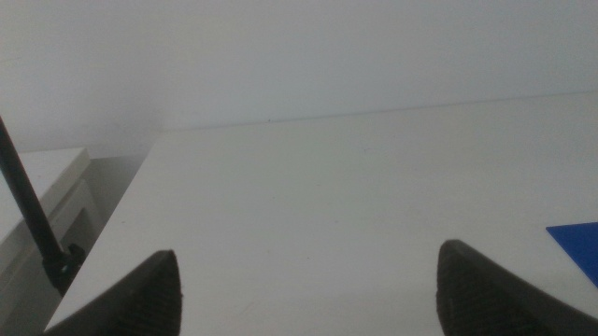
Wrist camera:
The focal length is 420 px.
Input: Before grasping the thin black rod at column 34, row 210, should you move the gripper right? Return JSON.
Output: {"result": false}
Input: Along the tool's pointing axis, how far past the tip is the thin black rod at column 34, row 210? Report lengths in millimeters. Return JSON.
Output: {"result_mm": 278}
